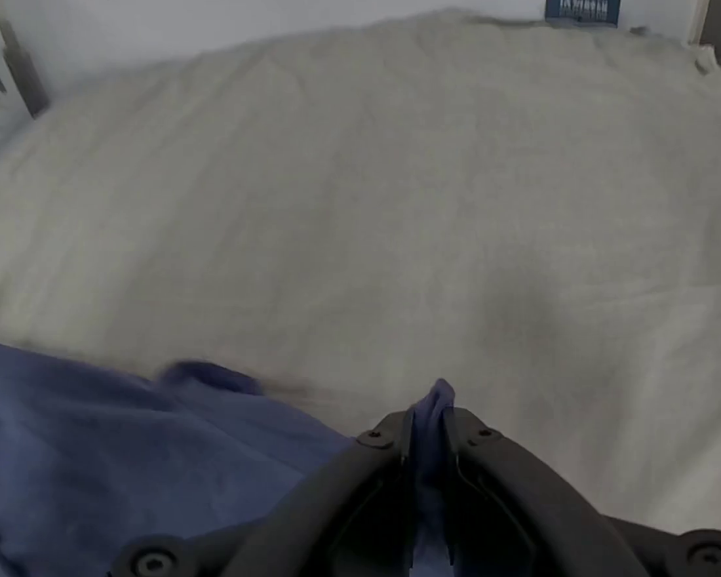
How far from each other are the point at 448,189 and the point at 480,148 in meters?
0.06

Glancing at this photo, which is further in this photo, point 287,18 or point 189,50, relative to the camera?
point 189,50

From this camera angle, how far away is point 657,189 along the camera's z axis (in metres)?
0.23

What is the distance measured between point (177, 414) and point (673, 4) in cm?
108.6

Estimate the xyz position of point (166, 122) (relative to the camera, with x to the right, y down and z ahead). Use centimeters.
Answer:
(-31.6, -24.5, 50.2)

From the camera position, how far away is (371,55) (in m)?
0.50

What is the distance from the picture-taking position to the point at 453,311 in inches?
8.86

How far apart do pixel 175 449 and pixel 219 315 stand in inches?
4.05

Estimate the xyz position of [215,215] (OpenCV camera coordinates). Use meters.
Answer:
(-0.136, -0.064, 0.328)

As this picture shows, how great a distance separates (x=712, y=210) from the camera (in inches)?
8.09

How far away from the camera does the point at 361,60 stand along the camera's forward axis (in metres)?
0.49

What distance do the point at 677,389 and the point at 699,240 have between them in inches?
5.01

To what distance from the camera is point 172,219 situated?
0.34m

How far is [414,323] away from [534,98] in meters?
0.30

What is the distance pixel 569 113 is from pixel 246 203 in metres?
0.34

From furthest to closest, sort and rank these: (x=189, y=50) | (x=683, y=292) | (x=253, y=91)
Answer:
(x=189, y=50)
(x=253, y=91)
(x=683, y=292)

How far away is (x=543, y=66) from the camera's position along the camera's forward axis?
0.40 meters

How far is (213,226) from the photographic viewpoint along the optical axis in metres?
0.32

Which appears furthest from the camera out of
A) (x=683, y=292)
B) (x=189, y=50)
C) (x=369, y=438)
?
(x=189, y=50)

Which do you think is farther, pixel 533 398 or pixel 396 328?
pixel 396 328

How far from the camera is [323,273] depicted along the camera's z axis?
0.26 metres

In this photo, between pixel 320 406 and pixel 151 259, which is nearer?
pixel 320 406

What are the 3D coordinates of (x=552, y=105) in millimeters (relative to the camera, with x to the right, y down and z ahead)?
(202, -197, 330)
